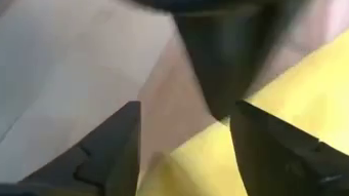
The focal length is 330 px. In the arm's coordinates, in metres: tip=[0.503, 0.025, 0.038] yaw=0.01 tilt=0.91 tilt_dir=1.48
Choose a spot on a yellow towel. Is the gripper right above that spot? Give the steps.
Yellow towel: at (179, 177)
Spot straight below the gripper: (163, 152)
Error right in the image: about 0.007 m
Error up in the image: about -0.011 m
Image right, in the arm's axes = (cos(yaw), sin(yaw)) = (cos(0.01), sin(0.01)) = (1.000, 0.010)
Image up, in the arm's axes = (-sin(yaw), cos(yaw)) = (-0.010, 1.000)
Move = error right * image right + error up * image up = 0.007 * (1.000, 0.010) + (-0.011) * (-0.010, 1.000) = (0.007, -0.011) m
Target = tip + move = (0.503, 0.025) + (0.007, -0.011) = (0.510, 0.014) m
Length of the move = sqrt(0.007^2 + (-0.011)^2) = 0.013 m
Lined up (within 0.02 m)? 0.013 < 0.02, so yes
